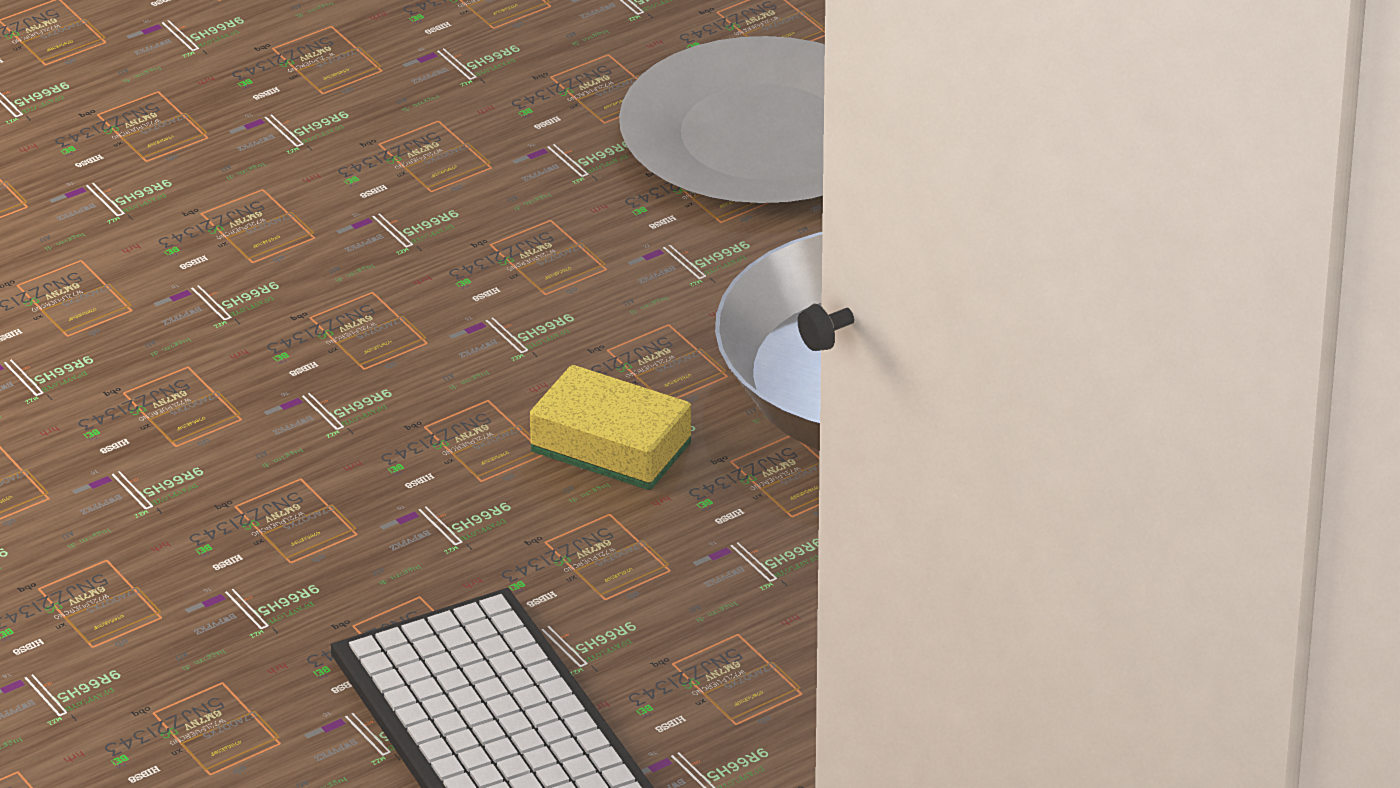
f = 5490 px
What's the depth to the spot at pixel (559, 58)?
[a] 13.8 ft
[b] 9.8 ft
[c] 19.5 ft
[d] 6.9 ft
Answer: a
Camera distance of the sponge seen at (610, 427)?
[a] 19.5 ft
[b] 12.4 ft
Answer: b
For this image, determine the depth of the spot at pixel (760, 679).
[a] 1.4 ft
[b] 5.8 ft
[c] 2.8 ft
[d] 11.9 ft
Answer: d
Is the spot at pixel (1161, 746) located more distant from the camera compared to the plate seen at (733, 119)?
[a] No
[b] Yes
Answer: a
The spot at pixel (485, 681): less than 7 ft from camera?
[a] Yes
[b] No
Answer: b
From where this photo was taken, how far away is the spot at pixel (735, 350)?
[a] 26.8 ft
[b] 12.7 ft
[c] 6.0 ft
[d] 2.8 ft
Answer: b
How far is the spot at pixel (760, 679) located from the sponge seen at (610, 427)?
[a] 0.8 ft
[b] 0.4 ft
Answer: a
